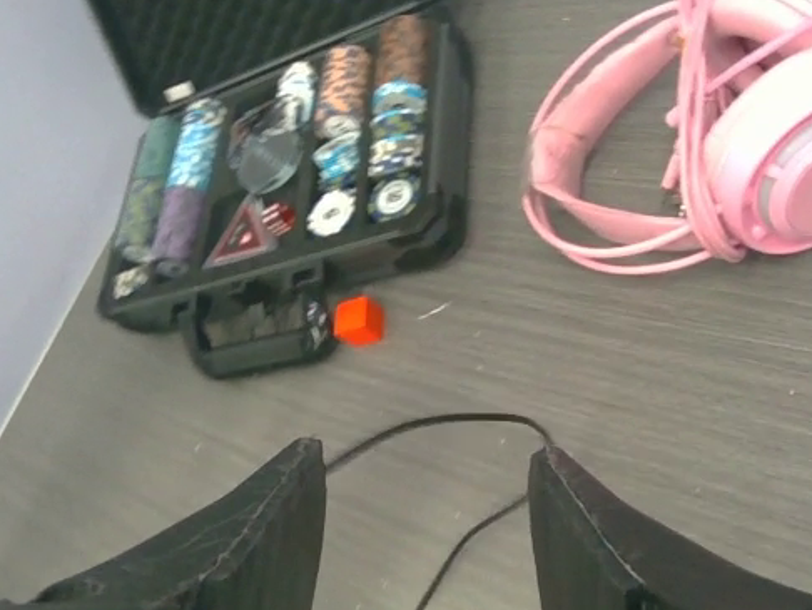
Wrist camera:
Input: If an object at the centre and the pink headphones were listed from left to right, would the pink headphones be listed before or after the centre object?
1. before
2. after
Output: 2. after
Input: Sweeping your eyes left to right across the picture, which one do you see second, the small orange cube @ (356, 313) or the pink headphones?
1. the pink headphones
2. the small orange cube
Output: 1. the pink headphones
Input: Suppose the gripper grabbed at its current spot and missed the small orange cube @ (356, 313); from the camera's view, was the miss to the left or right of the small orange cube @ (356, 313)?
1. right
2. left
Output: 1. right
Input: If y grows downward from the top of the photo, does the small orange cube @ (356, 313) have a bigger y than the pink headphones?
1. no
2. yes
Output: 2. yes
